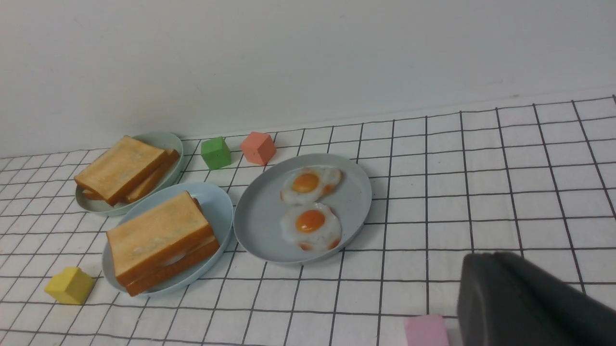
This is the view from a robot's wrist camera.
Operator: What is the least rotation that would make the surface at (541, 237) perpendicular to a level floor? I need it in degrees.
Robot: 90
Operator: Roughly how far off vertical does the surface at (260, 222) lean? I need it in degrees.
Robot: 88
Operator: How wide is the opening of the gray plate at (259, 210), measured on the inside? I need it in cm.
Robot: 17.4
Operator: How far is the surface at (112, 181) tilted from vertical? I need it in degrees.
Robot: 90
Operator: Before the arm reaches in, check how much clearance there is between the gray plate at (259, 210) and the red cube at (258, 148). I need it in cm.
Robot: 3.8
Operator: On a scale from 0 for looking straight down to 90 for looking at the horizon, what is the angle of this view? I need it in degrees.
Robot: 48
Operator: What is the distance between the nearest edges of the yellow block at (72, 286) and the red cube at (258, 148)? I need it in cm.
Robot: 26.7
